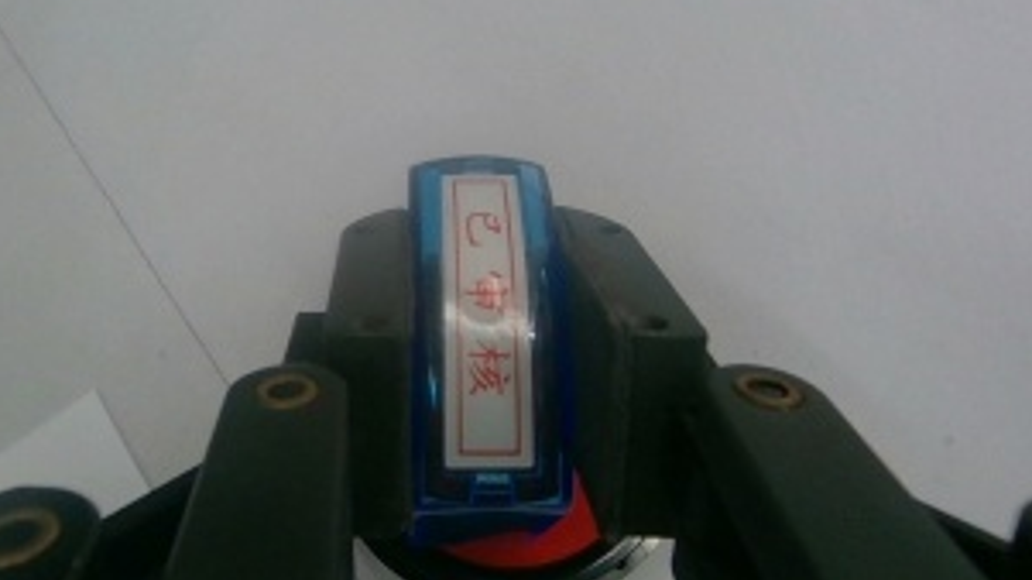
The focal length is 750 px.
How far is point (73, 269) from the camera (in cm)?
16.9
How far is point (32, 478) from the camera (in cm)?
14.9
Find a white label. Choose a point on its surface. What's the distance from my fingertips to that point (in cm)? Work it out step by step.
Where the fingertips would meet: at (471, 289), depth ≈ 11.2 cm
White label: at (481, 262), depth ≈ 9.0 cm
Ahead = object depth − fingertip depth = 9.0 − 11.2 = -2.2 cm
Right of the fingertips ≈ -0.1 cm
Down from the fingertips ≈ -0.5 cm
Total distance = √(ahead² + right² + down²) = √((-2.2)² + (-0.1)² + (-0.5)²) = 2.3 cm
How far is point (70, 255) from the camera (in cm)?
17.0
